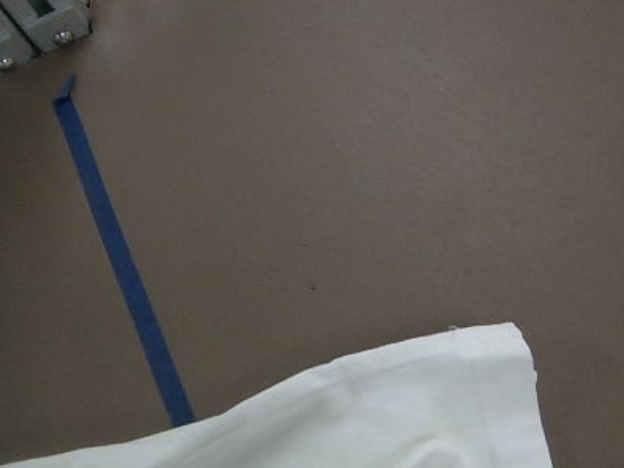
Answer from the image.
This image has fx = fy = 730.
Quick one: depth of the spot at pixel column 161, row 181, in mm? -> It's roughly 360 millimeters from the lens.
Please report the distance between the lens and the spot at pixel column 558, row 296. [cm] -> That's 30.2 centimeters.
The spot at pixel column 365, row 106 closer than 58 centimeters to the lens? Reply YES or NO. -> YES
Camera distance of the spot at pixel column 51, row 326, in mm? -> Roughly 339 millimeters.
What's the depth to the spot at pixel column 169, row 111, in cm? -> About 37.6 centimeters.
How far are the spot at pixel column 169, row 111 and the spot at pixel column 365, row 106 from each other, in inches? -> Approximately 3.9 inches.
